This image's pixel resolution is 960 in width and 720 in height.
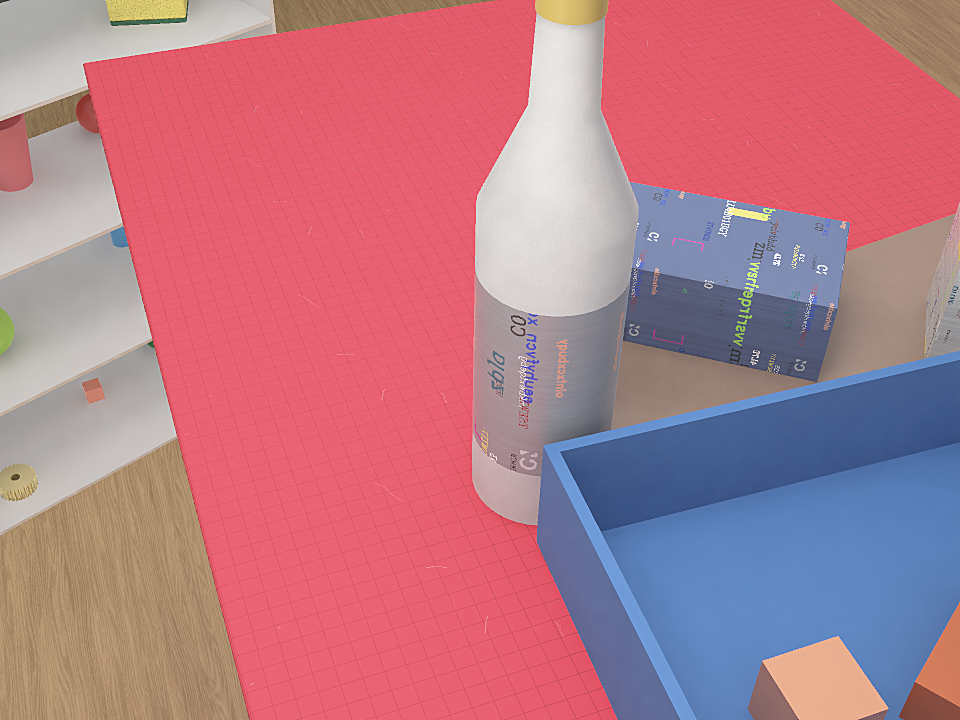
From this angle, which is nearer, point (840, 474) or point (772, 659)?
point (772, 659)

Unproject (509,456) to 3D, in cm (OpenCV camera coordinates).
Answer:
(1.5, 5.1, 62.2)

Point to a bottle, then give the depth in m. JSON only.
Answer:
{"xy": [550, 267], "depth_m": 0.533}

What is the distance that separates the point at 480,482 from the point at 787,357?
21.7cm

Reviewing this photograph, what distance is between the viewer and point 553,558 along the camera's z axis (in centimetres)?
61.8

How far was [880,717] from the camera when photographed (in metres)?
0.53

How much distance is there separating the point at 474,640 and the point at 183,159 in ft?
1.62

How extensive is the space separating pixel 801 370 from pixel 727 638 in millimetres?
209

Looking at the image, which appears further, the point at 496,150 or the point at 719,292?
the point at 496,150

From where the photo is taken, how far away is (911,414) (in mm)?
666

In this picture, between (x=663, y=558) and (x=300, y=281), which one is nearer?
(x=663, y=558)

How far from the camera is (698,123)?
973 mm

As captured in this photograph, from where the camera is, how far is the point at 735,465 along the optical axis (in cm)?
64.5

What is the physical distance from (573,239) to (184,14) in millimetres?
1194

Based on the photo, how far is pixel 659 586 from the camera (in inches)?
24.39

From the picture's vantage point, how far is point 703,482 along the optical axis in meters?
0.65

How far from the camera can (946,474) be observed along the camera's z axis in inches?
26.82

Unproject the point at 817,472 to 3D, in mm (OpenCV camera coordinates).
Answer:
(192, 64, 674)
